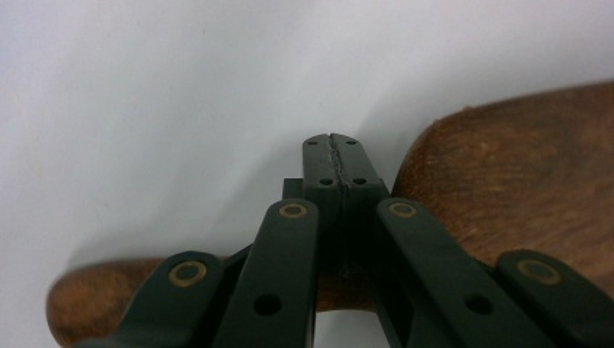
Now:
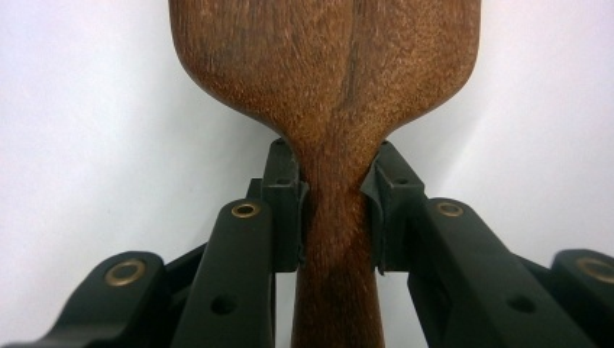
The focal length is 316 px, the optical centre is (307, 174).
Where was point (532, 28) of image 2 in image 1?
out of view
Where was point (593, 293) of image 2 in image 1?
on the gripper
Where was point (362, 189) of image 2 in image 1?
moved
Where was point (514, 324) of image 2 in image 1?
on the gripper
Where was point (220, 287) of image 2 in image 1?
on the gripper
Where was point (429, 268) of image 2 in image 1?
on the gripper
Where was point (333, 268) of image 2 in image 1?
moved
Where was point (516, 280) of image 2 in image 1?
on the gripper
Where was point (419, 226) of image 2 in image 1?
on the gripper
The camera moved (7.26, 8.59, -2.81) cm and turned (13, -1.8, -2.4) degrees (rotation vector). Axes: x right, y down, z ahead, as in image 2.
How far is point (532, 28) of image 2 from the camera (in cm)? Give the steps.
Match in image 1: out of view, so can't triangulate
Depth ≈ 13.9 cm
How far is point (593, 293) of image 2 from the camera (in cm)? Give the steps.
Match in image 1: it moves with the camera, so can't triangulate
Depth ≈ 5.5 cm
